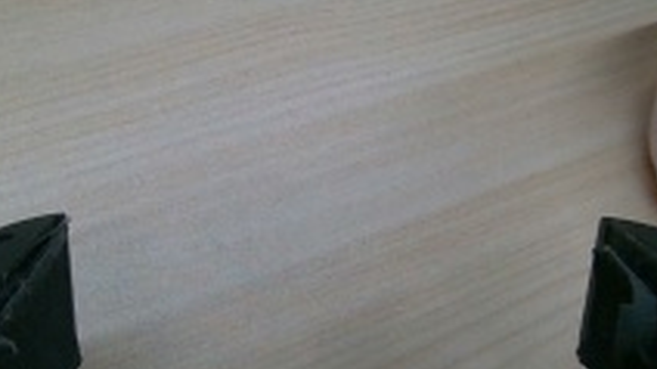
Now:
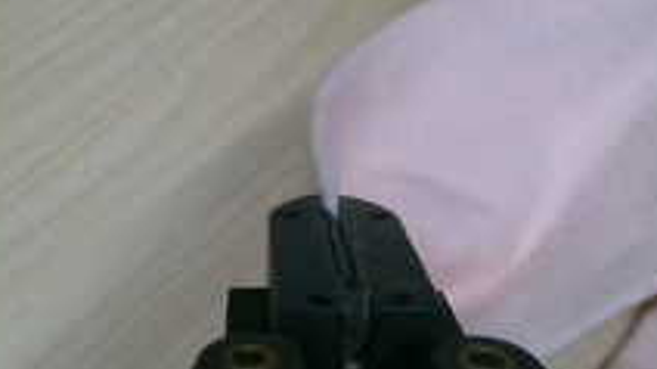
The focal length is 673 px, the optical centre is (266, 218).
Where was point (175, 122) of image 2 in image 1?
out of view
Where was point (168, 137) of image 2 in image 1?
out of view
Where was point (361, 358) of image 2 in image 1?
on the gripper
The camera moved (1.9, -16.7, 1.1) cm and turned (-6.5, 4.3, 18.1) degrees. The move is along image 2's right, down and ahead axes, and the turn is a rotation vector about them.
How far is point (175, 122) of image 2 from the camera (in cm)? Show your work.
Same point in image 1: out of view, so can't triangulate
Depth ≈ 19.6 cm
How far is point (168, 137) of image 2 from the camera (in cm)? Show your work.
Same point in image 1: out of view, so can't triangulate
Depth ≈ 19.3 cm
